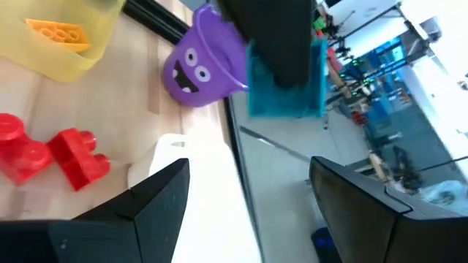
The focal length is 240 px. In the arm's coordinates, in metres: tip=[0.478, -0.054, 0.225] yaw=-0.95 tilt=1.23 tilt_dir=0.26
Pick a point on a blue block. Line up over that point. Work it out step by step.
Blue block: at (284, 102)
Spot straight below the gripper: (75, 258)
Error right in the picture ≈ -0.009 m, ignoring height (the point only appears right of the landing spot because of the viewpoint)
Error up in the picture ≈ 0.018 m
Picture right, in the arm's axes = (cos(yaw), sin(yaw)) = (cos(-0.95), sin(-0.95)) = (0.582, -0.813)
Picture up, in the arm's axes = (-sin(yaw), cos(yaw)) = (0.813, 0.582)
Move = error right × picture right + error up × picture up = -0.009 × (0.582, -0.813) + 0.018 × (0.813, 0.582) = (0.009, 0.018) m
Target = tip + move = (0.478, -0.054) + (0.009, 0.018) = (0.487, -0.036) m
Length of the move = √(0.009² + 0.018²) = 0.02012 m
Lined up to begin with (within 0.02 m)? 0.02012 ≥ 0.02, so no
